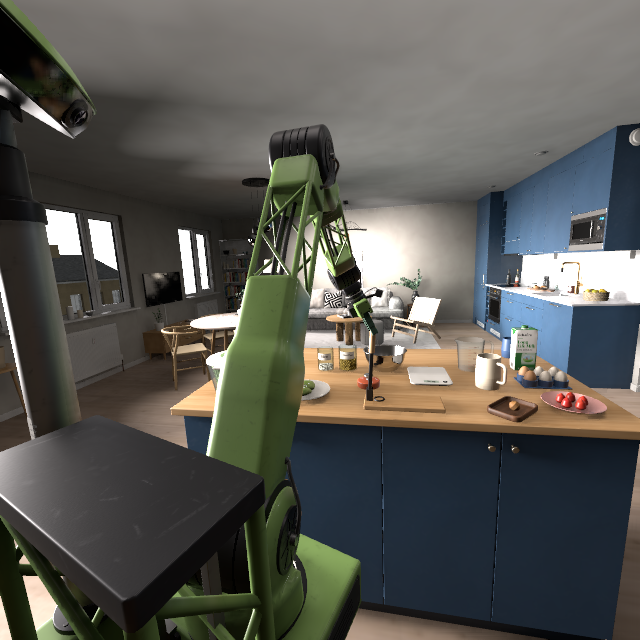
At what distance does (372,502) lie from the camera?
1.188 meters

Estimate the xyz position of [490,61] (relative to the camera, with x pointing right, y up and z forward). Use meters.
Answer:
(1.007, 1.527, 1.900)

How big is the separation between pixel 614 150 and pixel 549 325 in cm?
182.3

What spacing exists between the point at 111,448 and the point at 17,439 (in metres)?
3.670

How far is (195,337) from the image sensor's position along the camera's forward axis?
233.60 inches

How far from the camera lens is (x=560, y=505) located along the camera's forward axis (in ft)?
3.476

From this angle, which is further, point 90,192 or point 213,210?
point 213,210

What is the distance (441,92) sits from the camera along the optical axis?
7.319ft

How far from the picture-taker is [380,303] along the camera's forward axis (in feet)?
22.214

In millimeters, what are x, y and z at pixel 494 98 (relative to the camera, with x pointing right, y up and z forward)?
(1275, 1618, 2350)

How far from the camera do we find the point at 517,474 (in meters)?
1.068

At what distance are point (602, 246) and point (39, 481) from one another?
4.287 m

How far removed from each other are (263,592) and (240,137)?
3.239m

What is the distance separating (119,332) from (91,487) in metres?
5.204

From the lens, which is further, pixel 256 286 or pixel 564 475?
pixel 564 475

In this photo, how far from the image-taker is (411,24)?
1.572 m

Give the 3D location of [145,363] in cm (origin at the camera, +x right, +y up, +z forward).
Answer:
(-273.7, -68.2, 504.5)

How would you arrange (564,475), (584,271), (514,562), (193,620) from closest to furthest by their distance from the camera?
(193,620)
(564,475)
(514,562)
(584,271)

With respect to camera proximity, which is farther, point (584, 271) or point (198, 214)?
point (198, 214)

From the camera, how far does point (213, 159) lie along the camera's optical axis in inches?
133.87

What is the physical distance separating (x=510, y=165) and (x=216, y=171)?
3700 mm

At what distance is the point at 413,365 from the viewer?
1.621 m

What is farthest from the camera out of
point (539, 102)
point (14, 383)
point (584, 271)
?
point (584, 271)
